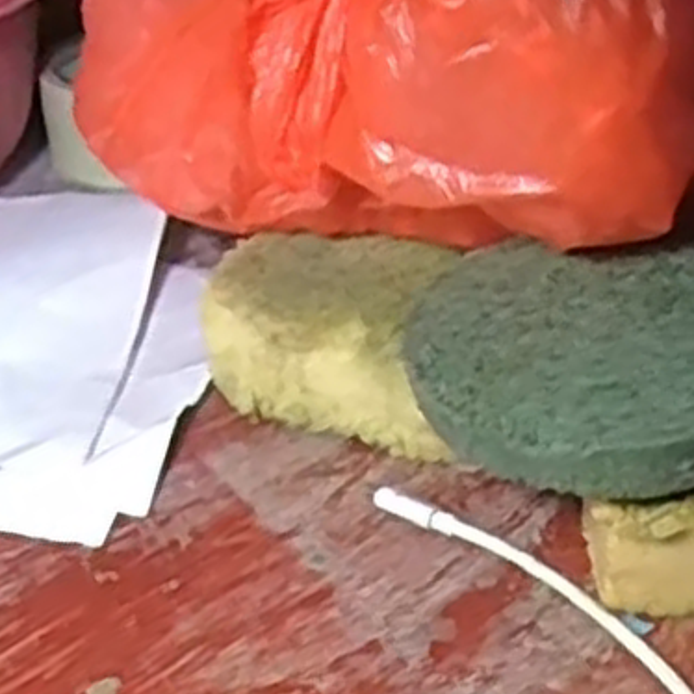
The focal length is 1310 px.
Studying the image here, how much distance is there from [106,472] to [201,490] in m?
0.028

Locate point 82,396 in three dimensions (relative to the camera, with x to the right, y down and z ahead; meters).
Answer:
(-0.084, 0.016, 0.425)

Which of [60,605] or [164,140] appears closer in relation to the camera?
[60,605]

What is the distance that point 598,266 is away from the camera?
37.2cm

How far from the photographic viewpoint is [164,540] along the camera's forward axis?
0.376 m

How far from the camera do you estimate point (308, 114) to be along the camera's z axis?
37.0 cm

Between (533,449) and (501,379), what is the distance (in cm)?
2.8

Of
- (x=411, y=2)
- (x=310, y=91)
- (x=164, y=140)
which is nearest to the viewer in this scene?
(x=411, y=2)

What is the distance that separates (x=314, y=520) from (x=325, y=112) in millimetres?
117

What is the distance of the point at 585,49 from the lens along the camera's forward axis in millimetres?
309

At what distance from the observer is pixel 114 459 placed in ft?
1.302

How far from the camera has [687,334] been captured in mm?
338

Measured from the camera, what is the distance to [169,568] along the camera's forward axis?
1.207 feet

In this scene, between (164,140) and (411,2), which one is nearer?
(411,2)

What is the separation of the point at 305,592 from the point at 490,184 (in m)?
0.121

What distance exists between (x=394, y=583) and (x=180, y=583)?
0.193ft

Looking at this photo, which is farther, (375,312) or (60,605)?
(375,312)

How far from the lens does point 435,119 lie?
12.91 inches

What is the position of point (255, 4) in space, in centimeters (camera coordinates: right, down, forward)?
(-2.5, -9.3, 35.8)

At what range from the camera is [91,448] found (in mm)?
402

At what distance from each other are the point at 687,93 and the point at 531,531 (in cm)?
13.0

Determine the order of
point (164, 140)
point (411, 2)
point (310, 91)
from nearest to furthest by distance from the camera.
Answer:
point (411, 2), point (310, 91), point (164, 140)

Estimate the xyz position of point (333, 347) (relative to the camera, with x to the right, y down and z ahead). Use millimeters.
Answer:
(-4, 0, 404)
